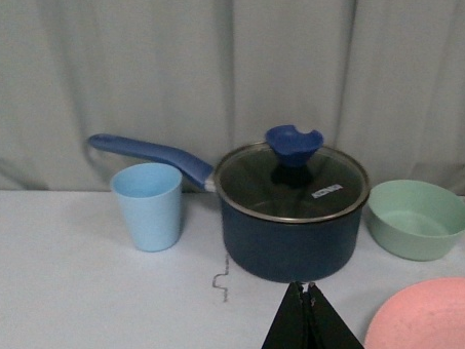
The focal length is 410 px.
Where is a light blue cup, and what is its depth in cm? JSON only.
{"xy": [147, 188], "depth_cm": 48.6}
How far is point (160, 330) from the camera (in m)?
0.389
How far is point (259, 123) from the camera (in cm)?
50.0
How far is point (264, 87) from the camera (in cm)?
47.2
